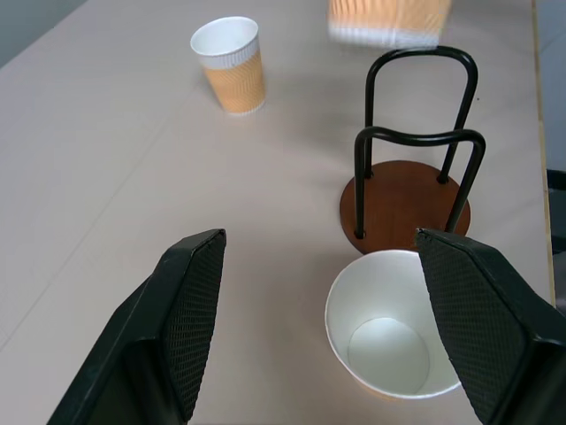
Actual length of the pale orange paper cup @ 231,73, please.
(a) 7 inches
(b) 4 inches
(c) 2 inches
b
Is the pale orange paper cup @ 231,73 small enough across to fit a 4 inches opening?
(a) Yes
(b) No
a
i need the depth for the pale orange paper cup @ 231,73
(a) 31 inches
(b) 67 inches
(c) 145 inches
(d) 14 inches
d
